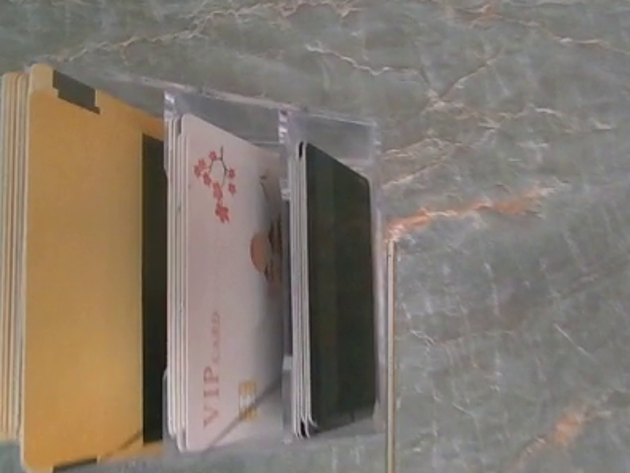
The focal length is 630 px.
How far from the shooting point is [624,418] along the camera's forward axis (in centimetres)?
26.5

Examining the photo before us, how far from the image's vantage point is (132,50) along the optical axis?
237mm

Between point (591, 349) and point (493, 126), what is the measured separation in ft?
0.355

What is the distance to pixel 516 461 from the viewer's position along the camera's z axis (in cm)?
24.8

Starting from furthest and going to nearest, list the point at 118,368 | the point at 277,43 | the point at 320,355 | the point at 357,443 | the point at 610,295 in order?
the point at 610,295
the point at 277,43
the point at 357,443
the point at 320,355
the point at 118,368

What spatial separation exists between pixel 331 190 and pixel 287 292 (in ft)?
0.122

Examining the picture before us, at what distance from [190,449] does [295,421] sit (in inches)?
1.24

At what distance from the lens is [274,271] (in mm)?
206

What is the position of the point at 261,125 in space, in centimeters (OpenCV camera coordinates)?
(-1.6, -3.4, 20.3)

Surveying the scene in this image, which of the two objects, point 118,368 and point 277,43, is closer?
point 118,368

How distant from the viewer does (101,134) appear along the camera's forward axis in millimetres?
168

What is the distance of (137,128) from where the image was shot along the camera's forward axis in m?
0.180

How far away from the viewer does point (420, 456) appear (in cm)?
23.8

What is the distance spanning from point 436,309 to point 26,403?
6.22 inches

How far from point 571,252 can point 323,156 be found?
0.136m

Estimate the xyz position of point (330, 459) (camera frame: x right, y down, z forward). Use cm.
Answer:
(0.6, 8.3, 22.8)

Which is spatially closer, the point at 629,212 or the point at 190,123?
the point at 190,123

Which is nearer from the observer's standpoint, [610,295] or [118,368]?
[118,368]

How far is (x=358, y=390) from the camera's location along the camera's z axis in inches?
8.21

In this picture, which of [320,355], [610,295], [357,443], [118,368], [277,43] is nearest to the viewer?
[118,368]

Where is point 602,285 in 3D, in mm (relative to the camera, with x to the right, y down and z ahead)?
(131, 22, 274)

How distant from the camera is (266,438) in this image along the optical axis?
0.188 meters

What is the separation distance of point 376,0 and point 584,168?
0.119 metres
